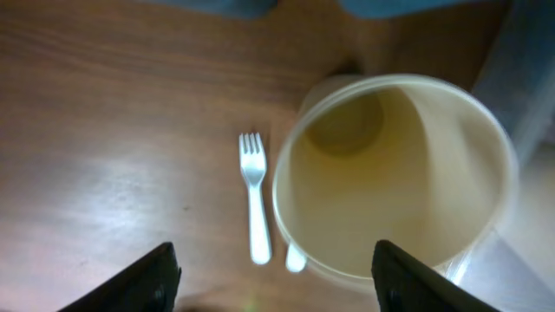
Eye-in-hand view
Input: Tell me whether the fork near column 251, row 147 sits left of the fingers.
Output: yes
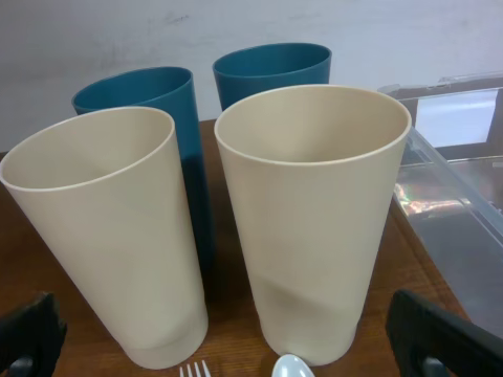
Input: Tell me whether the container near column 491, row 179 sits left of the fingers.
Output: no
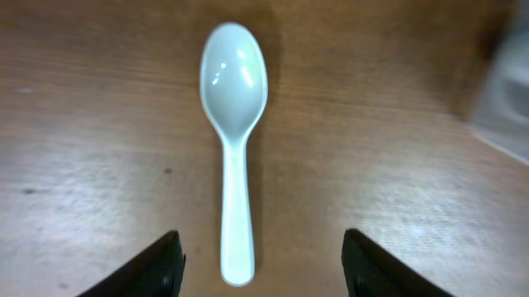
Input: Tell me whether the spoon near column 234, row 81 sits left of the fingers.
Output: yes
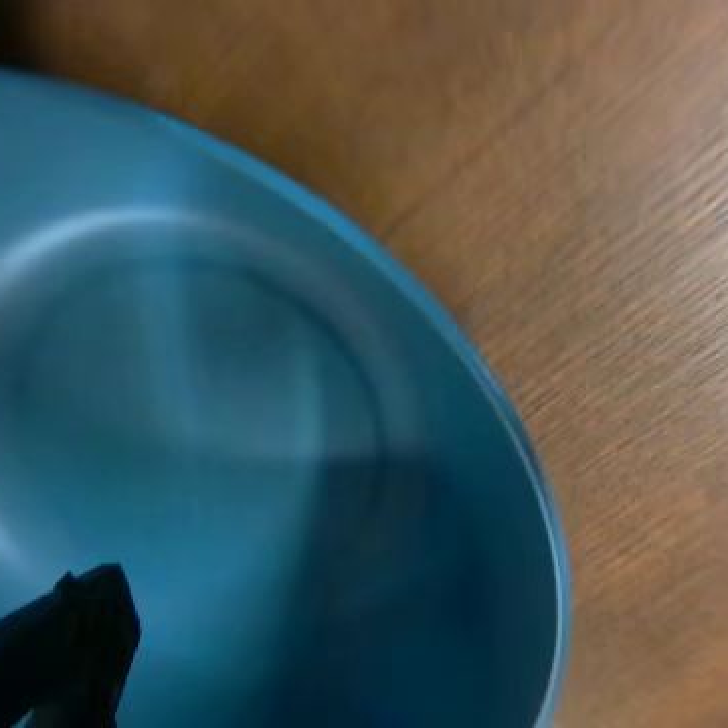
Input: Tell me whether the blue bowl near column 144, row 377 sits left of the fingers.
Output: yes
